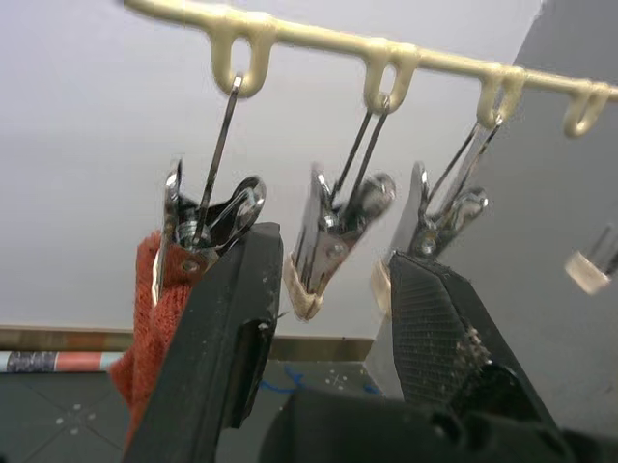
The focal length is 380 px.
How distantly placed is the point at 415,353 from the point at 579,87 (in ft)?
0.626

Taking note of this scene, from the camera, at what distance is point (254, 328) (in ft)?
0.218

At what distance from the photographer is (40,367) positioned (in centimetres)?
84.3

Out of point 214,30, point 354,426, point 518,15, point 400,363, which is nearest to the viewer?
point 354,426

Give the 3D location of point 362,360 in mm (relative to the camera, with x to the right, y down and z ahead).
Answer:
(157, 360, 1085)

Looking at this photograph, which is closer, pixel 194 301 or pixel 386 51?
pixel 194 301

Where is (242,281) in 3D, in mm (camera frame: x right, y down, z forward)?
(-12, 9, 73)

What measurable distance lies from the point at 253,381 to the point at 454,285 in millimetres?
46

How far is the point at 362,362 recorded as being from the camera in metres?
1.091

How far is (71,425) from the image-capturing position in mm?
861

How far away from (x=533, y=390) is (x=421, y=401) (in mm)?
19

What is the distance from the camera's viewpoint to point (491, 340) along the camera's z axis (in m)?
0.069

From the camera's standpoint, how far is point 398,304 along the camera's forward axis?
3.75 inches

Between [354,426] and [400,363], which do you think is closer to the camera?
[354,426]

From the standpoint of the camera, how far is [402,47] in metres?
0.153

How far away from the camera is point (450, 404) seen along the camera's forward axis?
0.219 ft

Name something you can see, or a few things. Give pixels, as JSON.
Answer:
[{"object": "rust red sock", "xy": [147, 338]}]

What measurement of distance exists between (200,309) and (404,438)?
0.039 meters
